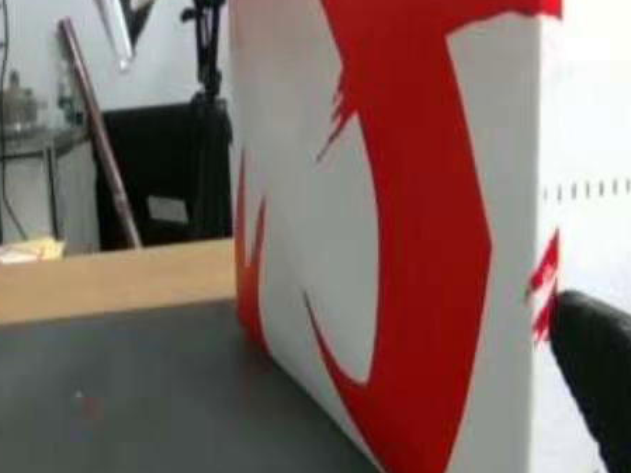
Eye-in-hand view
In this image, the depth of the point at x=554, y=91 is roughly nineteen centimetres.
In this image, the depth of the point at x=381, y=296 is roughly twenty-six centimetres.
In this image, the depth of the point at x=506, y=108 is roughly twenty centimetres.
